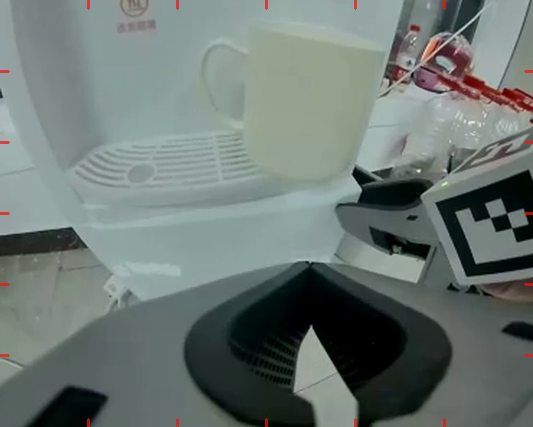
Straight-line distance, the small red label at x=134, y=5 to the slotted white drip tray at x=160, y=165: 4.4 in.
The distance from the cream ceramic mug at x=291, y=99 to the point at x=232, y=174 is 2.8 in.
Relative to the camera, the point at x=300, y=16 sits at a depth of 4.5 in.
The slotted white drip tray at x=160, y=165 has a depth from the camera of 6.0 in.
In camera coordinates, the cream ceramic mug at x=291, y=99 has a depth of 3.8 in.
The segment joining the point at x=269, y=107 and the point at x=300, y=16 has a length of 3.4 in.
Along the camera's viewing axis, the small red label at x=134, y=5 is 3.7 in out.
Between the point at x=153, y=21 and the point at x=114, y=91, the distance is 2.3 in.
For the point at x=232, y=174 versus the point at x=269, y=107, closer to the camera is the point at x=269, y=107.
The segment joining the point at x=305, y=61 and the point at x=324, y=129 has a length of 1.5 in.
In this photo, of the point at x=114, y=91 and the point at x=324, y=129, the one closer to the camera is the point at x=324, y=129.
